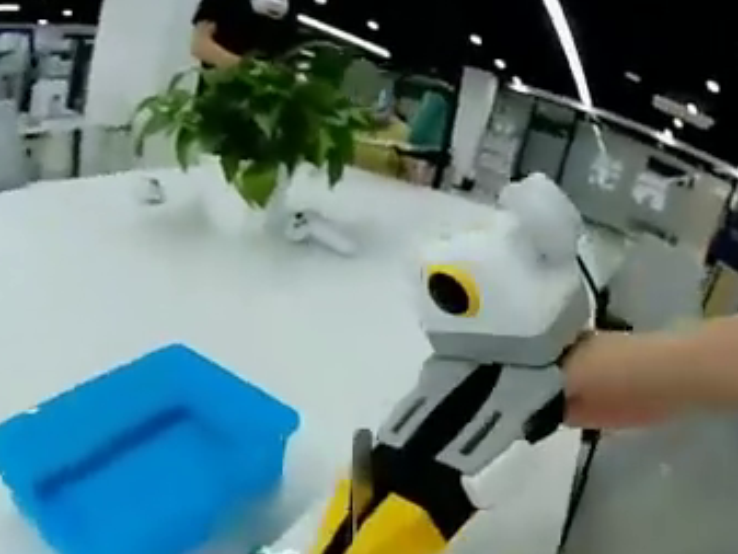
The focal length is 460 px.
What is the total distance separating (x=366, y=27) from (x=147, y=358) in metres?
5.147

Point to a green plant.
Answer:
(268, 128)

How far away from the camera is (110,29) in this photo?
8.278ft

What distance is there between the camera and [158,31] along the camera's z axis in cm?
233.0

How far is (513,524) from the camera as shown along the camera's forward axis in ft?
0.930

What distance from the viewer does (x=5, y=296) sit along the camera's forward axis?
1.347 ft

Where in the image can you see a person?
(233, 18)

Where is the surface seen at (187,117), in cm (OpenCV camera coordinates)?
(-27.7, -25.4, 64.7)

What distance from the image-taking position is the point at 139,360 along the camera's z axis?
28.4 centimetres

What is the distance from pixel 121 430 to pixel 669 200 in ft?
17.767

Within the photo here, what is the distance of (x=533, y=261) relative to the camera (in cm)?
19.3

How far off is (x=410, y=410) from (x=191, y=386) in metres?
0.180

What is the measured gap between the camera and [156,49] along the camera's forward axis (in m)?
2.358

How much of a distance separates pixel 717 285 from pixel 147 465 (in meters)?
3.484

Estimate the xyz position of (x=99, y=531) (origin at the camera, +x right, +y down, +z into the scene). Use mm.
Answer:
(-157, 138, 202)

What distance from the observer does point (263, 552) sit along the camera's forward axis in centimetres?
22.5

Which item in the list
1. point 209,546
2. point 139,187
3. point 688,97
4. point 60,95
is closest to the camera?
point 209,546

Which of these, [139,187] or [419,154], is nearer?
[139,187]

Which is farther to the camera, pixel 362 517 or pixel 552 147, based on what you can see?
pixel 552 147
